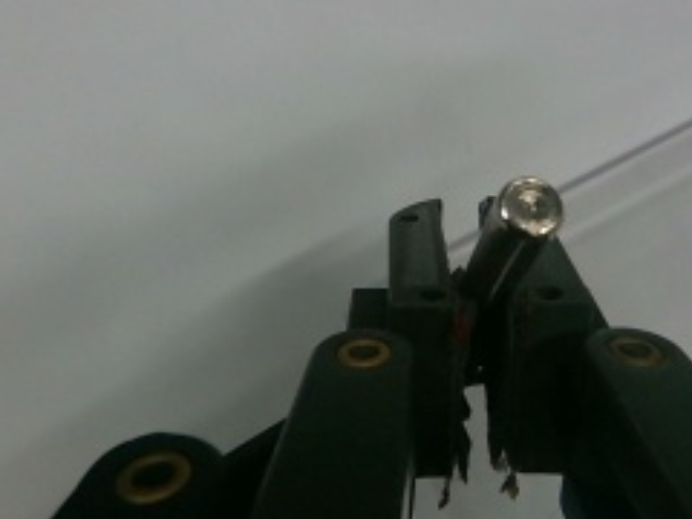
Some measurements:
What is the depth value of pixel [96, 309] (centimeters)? 13.3
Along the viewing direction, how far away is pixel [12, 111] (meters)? 0.150
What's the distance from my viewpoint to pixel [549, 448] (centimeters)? 8.1
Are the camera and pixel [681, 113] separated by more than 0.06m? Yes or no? Yes.
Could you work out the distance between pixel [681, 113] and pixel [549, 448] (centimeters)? 10.5
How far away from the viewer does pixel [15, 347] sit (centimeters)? 13.1
